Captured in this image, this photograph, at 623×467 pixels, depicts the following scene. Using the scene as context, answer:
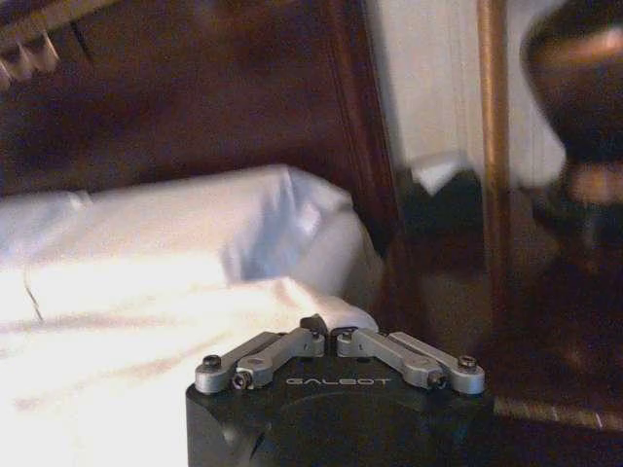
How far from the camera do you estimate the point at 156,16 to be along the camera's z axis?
2.360ft

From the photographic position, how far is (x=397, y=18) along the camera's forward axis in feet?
2.238

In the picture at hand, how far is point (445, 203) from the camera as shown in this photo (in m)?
0.673

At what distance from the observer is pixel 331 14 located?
0.635 m

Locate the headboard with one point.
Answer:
(196,97)

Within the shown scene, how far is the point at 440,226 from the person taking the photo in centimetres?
69.3

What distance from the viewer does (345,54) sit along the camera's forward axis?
2.169 ft

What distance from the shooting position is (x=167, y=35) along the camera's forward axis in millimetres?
732
